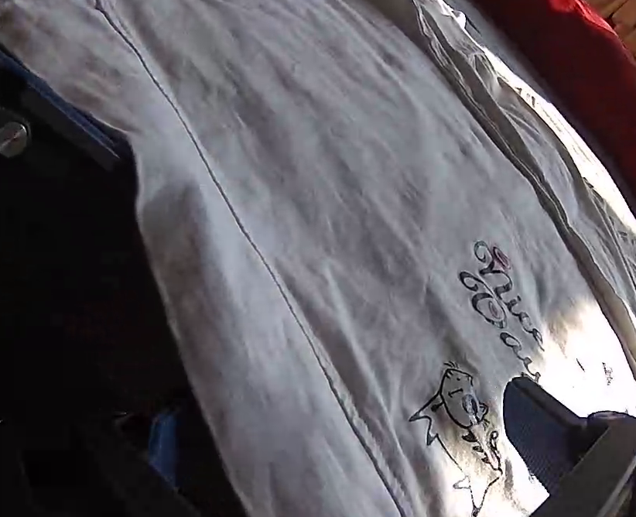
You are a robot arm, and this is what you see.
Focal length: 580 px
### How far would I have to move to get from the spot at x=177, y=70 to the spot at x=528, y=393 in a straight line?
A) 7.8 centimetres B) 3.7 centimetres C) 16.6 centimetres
C

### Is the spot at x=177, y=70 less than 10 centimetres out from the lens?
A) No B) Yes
A

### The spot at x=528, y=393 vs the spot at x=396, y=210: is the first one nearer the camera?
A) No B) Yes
B

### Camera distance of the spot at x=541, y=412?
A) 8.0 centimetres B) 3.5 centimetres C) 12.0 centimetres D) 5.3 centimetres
C

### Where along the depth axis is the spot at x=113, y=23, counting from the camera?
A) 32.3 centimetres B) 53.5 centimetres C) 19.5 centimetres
C

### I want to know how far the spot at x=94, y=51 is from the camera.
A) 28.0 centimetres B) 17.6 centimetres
B

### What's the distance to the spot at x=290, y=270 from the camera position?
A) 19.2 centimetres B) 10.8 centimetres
A

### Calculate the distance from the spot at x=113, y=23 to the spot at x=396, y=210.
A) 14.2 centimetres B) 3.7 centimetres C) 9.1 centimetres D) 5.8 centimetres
A

